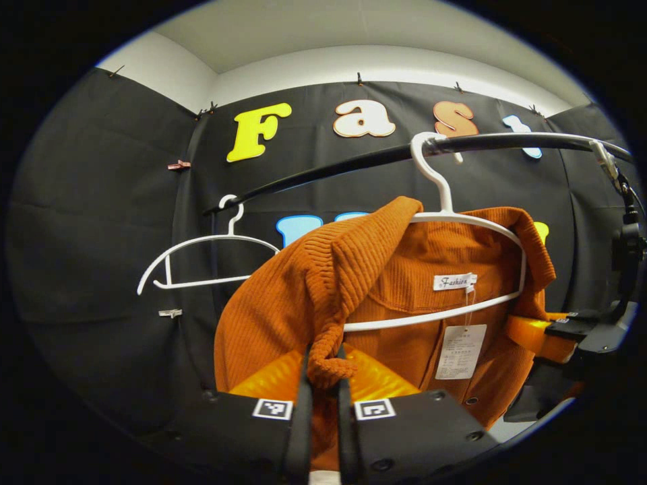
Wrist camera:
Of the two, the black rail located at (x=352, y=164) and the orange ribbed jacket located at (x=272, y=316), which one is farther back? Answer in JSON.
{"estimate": "black rail"}
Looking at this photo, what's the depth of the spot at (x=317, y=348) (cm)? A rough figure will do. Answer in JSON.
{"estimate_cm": 10}
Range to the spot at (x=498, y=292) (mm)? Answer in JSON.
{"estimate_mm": 180}
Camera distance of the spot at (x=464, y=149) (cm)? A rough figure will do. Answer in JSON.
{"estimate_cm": 15}
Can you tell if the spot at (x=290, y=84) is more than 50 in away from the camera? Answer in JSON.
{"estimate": false}
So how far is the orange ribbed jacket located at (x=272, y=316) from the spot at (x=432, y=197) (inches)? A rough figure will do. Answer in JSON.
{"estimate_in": 27}
